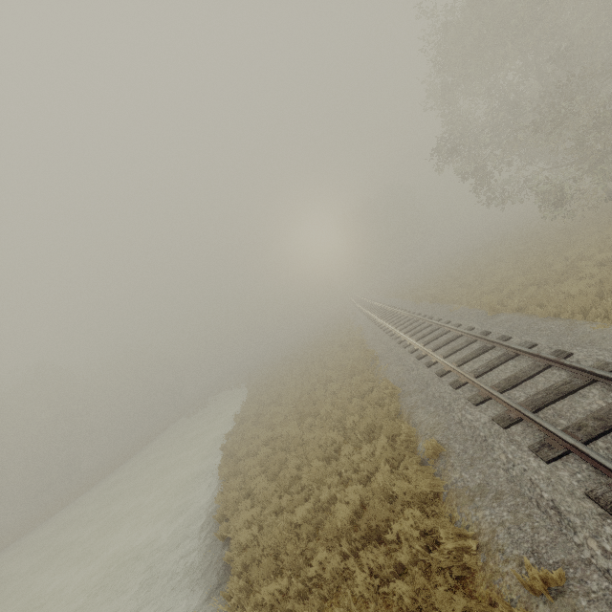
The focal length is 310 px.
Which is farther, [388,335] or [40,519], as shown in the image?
[40,519]

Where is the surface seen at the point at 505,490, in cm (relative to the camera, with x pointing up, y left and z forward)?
(-306, -331, 509)

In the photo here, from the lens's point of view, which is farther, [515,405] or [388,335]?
[388,335]

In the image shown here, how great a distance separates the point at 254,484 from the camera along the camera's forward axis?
10.7 meters

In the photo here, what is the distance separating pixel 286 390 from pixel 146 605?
13.2m

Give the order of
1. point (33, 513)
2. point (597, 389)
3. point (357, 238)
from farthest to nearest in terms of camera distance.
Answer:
point (357, 238) → point (33, 513) → point (597, 389)

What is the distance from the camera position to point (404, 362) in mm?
13234

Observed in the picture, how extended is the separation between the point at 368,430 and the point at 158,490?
57.7ft

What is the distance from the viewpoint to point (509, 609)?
11.7 ft

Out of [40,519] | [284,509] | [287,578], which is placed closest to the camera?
[287,578]

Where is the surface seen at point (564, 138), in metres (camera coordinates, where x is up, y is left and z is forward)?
(9.04, -13.93, 16.48)

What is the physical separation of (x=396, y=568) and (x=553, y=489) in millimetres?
2930

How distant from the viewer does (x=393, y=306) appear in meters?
27.8

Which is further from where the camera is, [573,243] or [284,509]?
[573,243]

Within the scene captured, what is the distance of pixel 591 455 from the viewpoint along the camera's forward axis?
4.38 meters

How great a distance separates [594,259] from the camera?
12.5 metres

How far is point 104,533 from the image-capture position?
18.4 metres

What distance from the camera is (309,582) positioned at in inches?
239

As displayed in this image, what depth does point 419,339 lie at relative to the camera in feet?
47.8

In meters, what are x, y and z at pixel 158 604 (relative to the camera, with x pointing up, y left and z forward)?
(-8.51, 4.21, 8.71)
